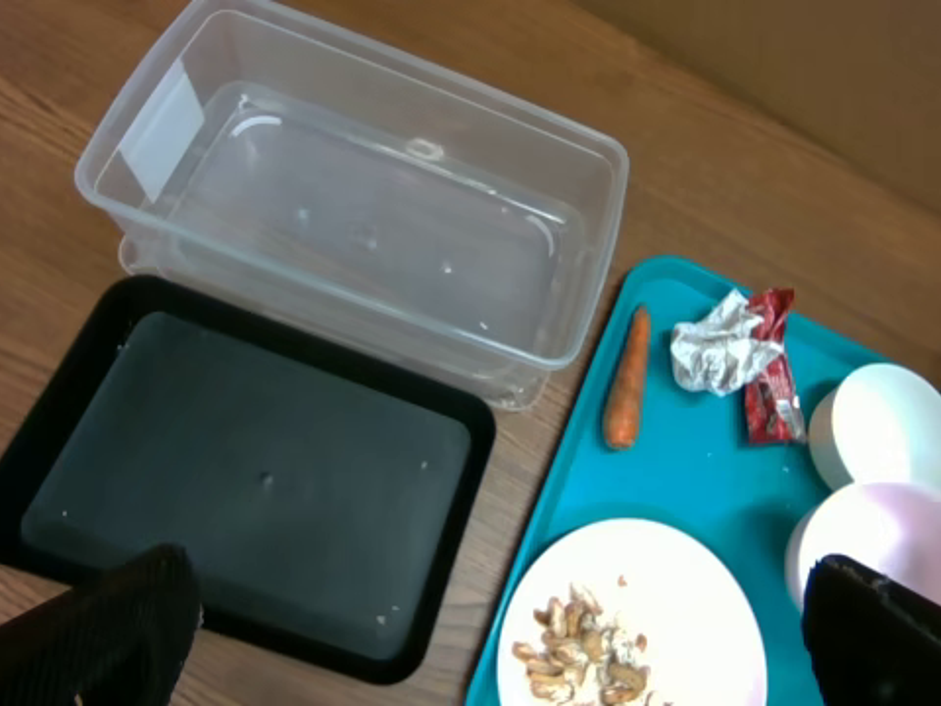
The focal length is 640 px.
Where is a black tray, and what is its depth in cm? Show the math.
Location: (220, 438)
Endpoints: (34, 406), (460, 543)
Apparent size = √((460 − 34)² + (543 − 406)²) = 447 px
Real size ≈ 27.5 cm
Distance from the camera = focal length × real size / apparent size = 640 × 27.5 / 447 = 39.4 cm
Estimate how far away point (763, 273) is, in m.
0.577
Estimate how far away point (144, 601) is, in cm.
8.1
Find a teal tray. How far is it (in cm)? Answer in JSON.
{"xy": [730, 491], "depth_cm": 49.6}
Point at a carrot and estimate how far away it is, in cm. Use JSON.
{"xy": [622, 420], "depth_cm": 46.9}
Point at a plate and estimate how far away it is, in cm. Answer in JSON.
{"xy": [661, 585], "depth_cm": 45.4}
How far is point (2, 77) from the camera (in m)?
0.474
